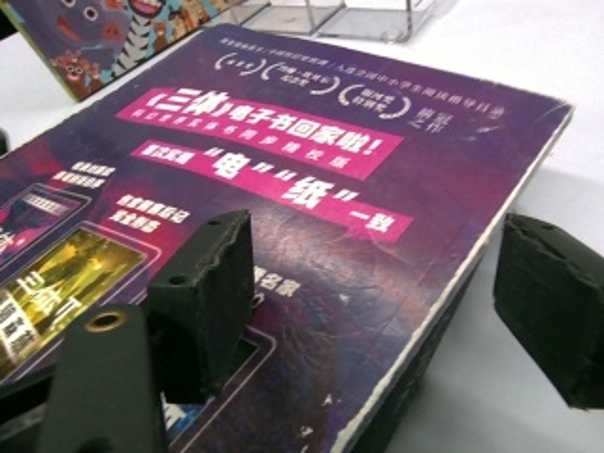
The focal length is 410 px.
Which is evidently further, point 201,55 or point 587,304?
point 201,55

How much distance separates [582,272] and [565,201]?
0.370 feet

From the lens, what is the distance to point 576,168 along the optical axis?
170 millimetres

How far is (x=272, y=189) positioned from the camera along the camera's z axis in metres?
0.139

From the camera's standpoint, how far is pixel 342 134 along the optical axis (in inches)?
6.27

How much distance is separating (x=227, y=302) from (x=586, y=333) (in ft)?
0.211

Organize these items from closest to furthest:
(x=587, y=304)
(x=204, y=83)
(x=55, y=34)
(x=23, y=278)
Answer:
(x=587, y=304)
(x=23, y=278)
(x=204, y=83)
(x=55, y=34)

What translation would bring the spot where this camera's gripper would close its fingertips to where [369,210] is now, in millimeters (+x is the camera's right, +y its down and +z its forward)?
(0, -11, 9)

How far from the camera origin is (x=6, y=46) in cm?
47.2

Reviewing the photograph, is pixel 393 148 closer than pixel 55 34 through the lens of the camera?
Yes

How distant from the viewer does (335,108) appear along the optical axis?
172mm

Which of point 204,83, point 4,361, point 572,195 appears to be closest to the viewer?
point 4,361

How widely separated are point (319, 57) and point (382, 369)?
163 millimetres

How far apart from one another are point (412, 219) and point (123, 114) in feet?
0.491

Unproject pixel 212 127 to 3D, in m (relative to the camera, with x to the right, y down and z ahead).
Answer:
(-0.037, -0.042, 0.178)

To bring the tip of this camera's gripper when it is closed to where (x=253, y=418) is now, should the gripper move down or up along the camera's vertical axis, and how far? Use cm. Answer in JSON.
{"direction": "down", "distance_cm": 3.2}

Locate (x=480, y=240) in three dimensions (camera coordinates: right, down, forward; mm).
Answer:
(45, 4, 100)

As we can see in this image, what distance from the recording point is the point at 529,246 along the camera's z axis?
7.8cm

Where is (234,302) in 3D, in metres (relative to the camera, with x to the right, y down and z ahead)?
(-0.013, 0.015, 0.084)

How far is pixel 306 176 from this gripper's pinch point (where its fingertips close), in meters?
0.042

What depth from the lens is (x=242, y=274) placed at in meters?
0.090

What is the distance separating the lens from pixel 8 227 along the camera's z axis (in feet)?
0.520

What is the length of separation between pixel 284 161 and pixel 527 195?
104 millimetres

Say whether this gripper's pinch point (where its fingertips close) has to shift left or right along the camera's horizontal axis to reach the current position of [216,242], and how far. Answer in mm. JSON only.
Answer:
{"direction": "left", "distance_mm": 36}

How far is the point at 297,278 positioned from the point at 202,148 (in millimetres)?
88

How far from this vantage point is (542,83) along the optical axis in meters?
0.214

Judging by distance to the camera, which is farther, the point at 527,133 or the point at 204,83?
the point at 204,83
